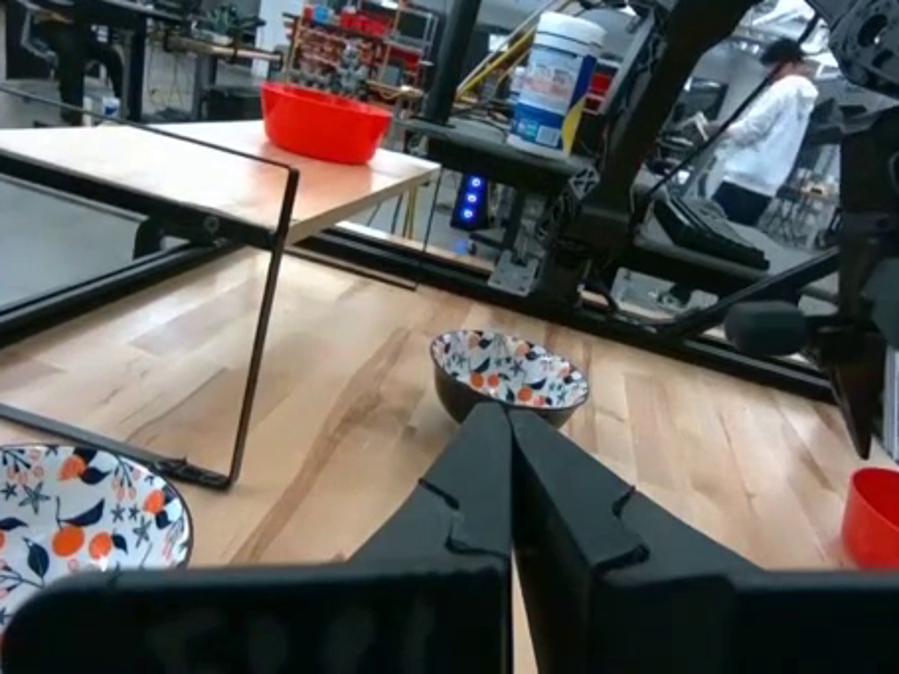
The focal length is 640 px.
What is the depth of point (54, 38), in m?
3.405
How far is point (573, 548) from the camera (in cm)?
6.6
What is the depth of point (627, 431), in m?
0.690
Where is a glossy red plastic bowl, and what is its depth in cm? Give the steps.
Location: (325, 127)
Endpoints: (264, 111), (379, 140)
Size in the image = √((379 - 264)² + (140 - 111)²) = 119 px
Actual size ≈ 13.0 cm
Depth = focal length · actual size / size in the image = 640 · 13.0 / 119 = 69.9 cm
